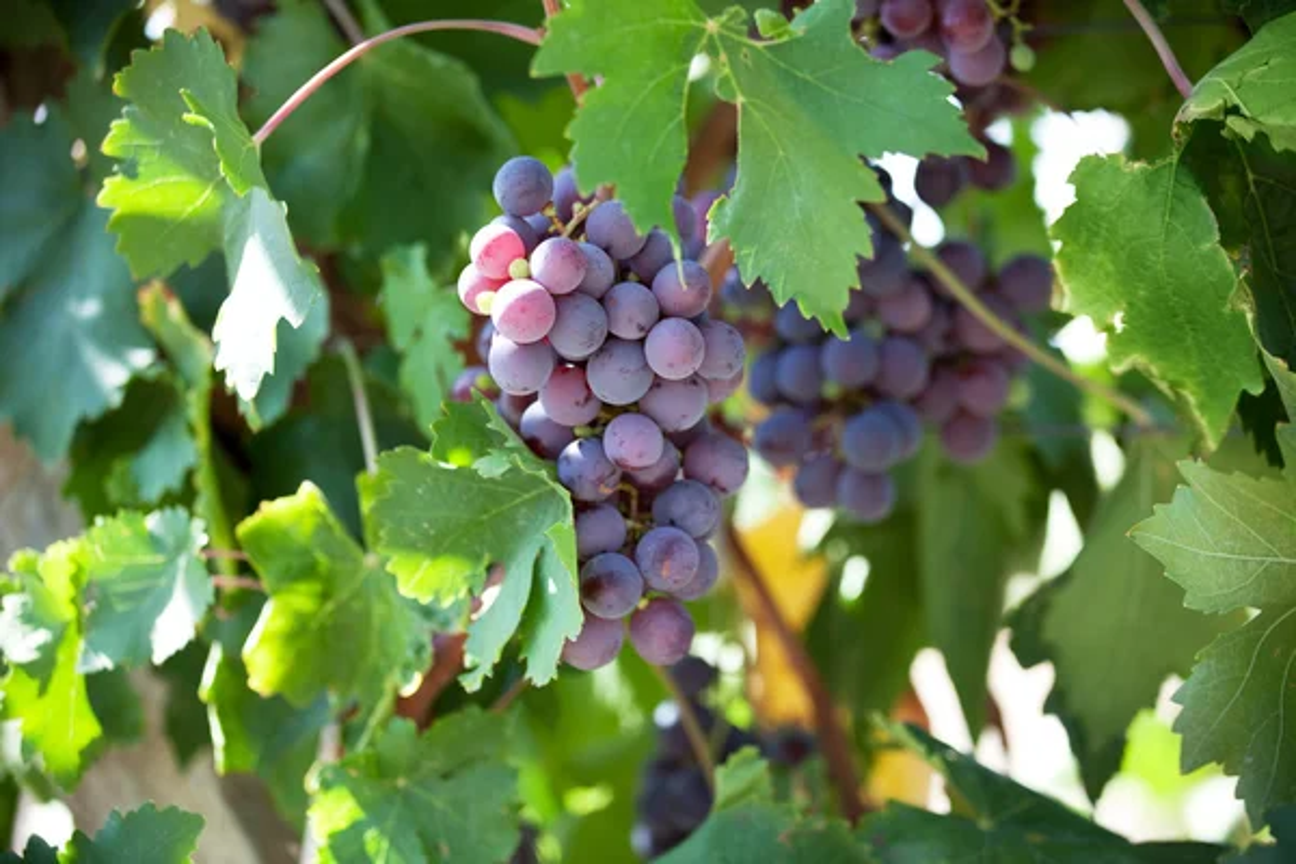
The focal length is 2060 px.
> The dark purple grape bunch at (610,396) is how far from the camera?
57.4 centimetres from the camera.
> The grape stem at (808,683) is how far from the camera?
89.4 centimetres from the camera.
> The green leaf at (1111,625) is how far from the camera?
73.6 centimetres from the camera.
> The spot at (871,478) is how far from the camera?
76.6 centimetres from the camera.
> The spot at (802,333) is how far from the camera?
74.9 centimetres from the camera.
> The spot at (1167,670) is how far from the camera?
73.2 centimetres from the camera.
